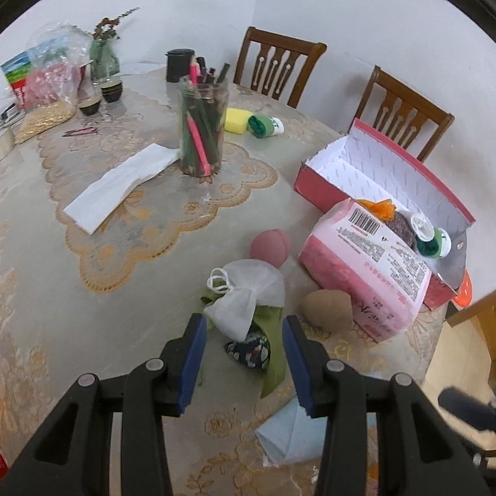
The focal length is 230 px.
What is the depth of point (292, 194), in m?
0.316
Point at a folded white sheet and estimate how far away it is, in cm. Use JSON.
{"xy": [123, 183], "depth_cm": 26.3}
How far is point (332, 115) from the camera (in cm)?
100.6
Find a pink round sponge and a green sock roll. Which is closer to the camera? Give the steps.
Pink round sponge: pixel (269, 248), depth ≈ 22.3 cm
Green sock roll: pixel (266, 125), depth ≈ 36.1 cm
Depths: 22.3 < 36.1
Closer to the camera: pink round sponge
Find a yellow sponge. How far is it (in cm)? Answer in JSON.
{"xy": [235, 120], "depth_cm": 36.9}
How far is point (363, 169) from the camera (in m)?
0.370
